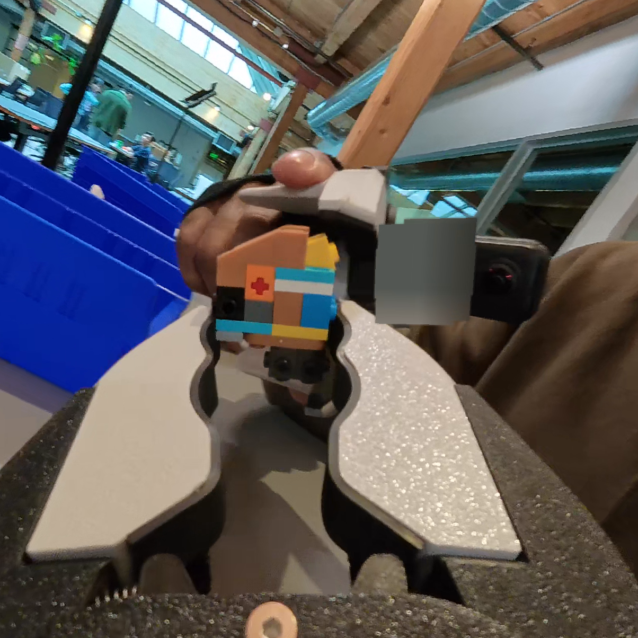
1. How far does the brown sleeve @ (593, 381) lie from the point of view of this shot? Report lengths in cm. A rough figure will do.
31cm
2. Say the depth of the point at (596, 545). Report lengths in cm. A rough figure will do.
7cm
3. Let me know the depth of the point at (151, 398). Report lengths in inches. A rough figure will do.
3in
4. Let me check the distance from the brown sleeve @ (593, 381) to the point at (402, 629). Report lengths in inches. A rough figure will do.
12in
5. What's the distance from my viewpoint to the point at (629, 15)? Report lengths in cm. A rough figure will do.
304cm
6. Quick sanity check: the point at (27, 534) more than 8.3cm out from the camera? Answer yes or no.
no
